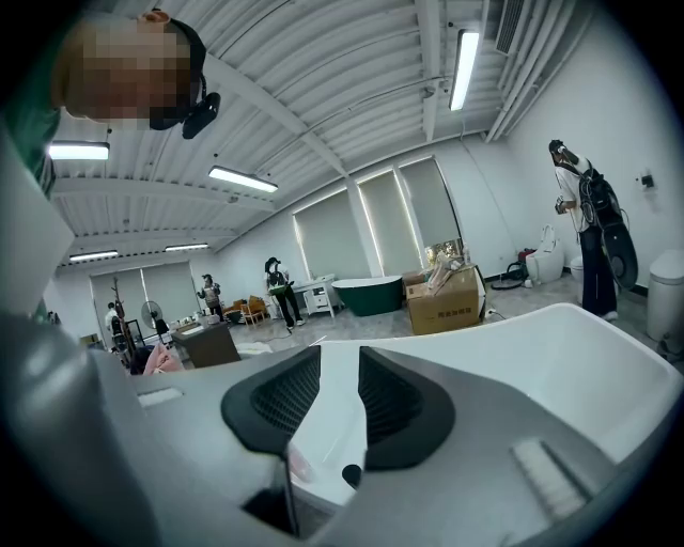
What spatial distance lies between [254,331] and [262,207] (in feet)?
9.018

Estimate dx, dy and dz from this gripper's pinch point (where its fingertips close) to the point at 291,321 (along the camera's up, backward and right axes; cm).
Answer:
(-101.3, -286.9, -89.9)

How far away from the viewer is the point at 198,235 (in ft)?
11.258

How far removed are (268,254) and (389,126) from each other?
3838 millimetres

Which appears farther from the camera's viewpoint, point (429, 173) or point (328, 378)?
point (429, 173)

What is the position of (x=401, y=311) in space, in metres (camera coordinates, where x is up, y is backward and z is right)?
(-0.718, -2.410, 1.004)

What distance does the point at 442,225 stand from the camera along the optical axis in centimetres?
273.4

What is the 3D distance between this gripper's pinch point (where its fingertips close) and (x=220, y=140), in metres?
2.950

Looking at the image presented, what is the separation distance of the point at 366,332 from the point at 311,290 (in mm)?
1545

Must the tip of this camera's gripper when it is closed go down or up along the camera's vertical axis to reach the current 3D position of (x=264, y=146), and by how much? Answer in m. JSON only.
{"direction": "up", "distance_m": 1.977}

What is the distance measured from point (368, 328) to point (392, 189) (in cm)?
270.6

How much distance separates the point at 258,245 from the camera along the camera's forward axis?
3961 mm

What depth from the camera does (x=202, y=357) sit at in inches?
47.67

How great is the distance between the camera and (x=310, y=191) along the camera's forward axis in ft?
11.212

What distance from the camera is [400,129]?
238.7 centimetres

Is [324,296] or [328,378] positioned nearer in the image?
[328,378]

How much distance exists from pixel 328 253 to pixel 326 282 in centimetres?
72.0

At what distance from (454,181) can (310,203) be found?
10.034ft

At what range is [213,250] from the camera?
4.202 metres

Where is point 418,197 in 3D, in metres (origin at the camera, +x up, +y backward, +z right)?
(1.366, -2.854, 1.588)

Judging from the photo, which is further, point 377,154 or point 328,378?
point 377,154

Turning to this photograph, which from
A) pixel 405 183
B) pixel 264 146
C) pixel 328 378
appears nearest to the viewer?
pixel 328 378

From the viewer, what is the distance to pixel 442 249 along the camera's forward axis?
265.1cm

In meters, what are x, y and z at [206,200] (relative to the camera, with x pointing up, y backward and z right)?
(1.250, -2.439, -2.485)

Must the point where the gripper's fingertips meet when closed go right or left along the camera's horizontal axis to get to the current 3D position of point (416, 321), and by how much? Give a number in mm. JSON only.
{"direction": "right", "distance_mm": 920}

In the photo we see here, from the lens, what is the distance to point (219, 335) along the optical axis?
1.484 metres

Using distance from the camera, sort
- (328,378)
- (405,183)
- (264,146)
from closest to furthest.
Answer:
(328,378), (264,146), (405,183)
